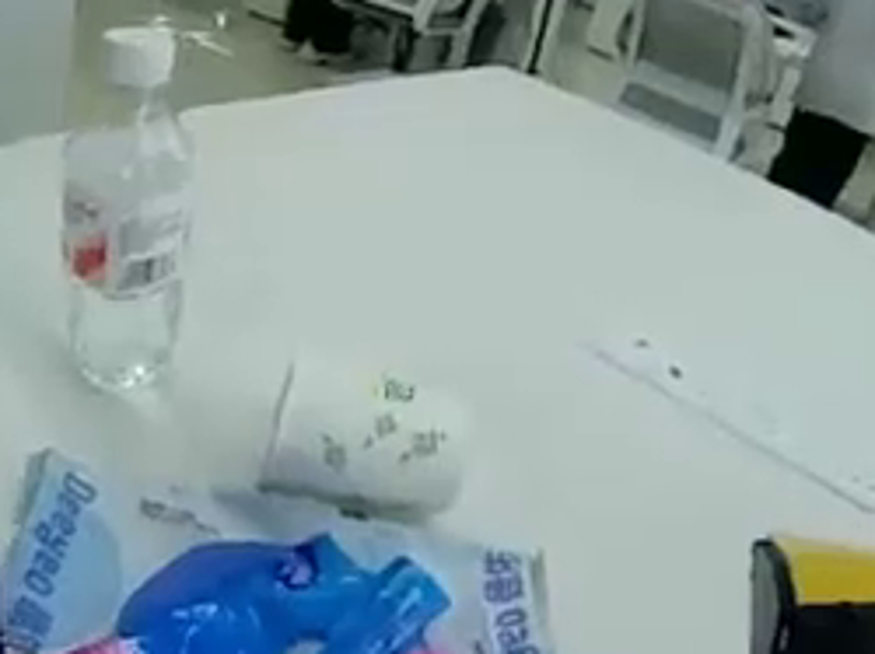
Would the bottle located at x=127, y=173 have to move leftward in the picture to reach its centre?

no

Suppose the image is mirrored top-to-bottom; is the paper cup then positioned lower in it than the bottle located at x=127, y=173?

no

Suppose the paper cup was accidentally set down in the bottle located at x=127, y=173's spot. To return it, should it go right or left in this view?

right

